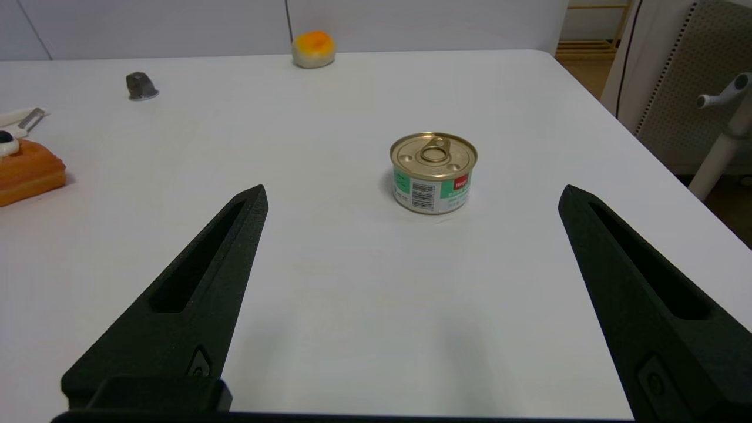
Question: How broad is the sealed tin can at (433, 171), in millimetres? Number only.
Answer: 62

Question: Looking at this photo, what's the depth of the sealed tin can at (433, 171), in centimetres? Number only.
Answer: 29.6

